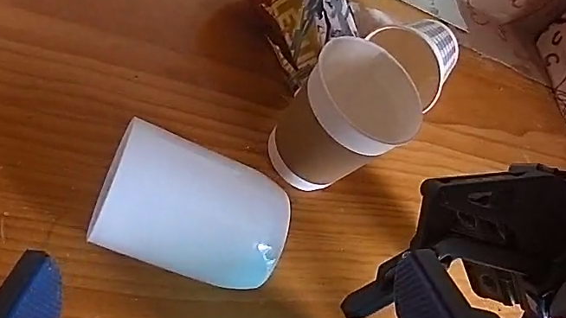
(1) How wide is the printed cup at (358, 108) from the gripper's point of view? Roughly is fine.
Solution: Approximately 60 millimeters.
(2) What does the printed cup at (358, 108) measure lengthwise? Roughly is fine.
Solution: I'd guess 97 millimeters.
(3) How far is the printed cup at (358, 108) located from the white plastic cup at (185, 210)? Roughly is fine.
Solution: Just about 108 millimeters.
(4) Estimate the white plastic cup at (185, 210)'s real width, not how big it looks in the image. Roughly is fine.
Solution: It measures about 61 millimeters.
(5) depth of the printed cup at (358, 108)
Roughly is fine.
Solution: Roughly 278 millimeters.
